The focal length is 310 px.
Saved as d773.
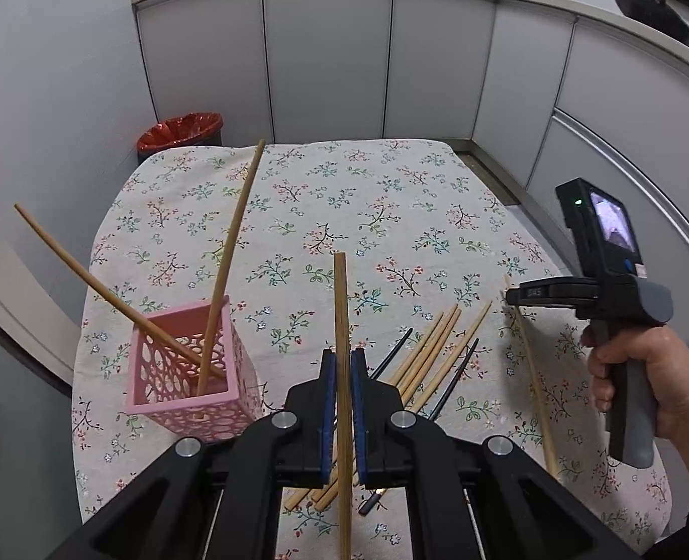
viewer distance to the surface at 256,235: 376 mm
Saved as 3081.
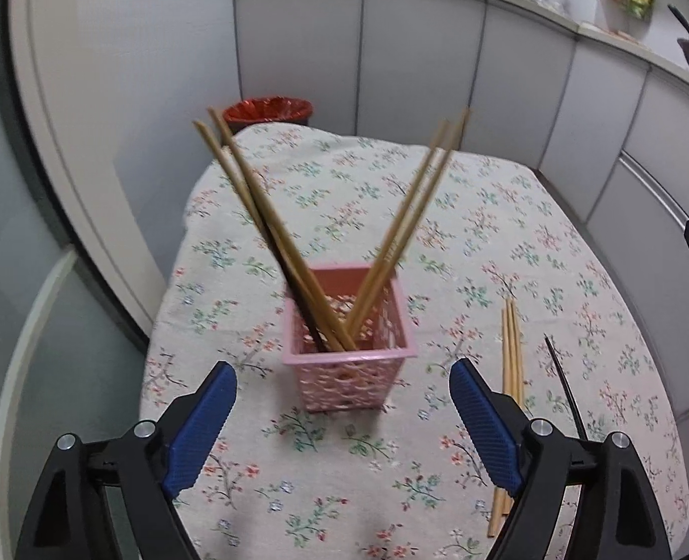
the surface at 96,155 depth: 176 mm
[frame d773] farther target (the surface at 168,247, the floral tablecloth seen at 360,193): The floral tablecloth seen at 360,193
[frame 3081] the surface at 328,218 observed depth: 394 mm
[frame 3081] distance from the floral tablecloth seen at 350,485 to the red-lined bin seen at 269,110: 955 mm
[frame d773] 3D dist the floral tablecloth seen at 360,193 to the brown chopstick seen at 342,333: 339 mm
